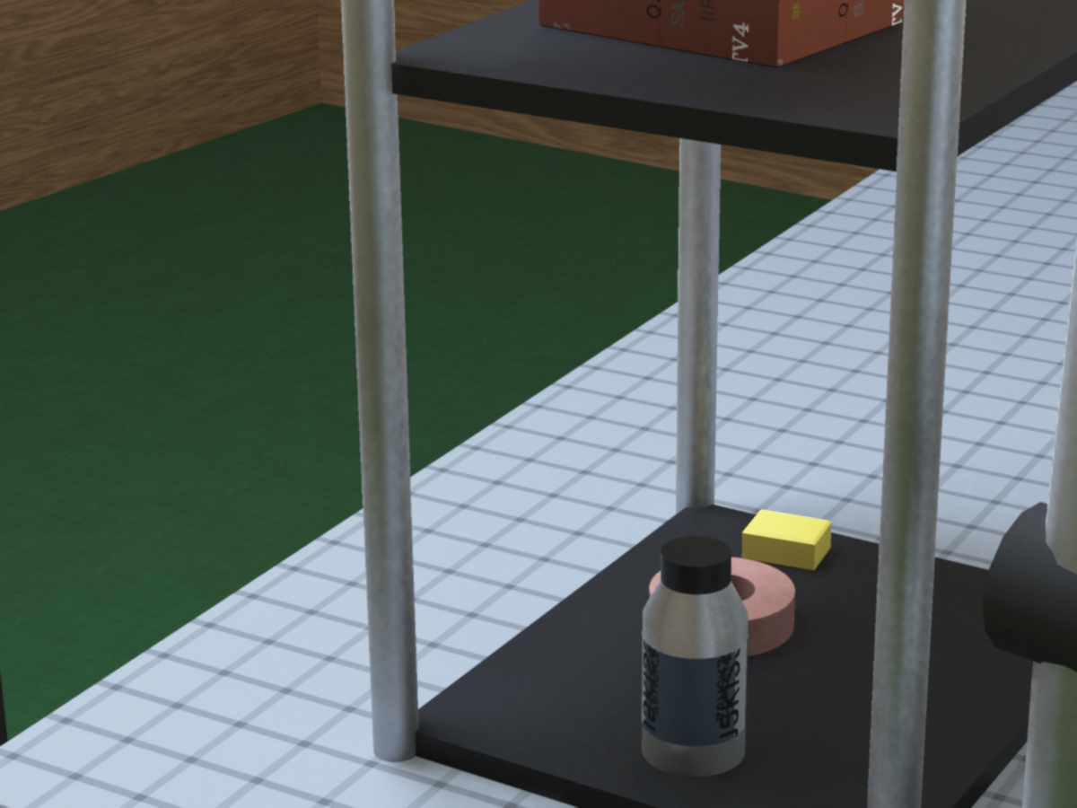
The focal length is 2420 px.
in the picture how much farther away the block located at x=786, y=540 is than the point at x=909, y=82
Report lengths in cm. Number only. 38.5
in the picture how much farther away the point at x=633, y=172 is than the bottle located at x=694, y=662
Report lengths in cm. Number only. 414.1
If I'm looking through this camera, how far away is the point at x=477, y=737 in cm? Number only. 107.5
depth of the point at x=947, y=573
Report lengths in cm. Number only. 122.1
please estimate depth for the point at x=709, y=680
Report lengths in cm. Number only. 102.4
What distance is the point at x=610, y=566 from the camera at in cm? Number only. 123.3
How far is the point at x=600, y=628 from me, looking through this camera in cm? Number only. 116.9
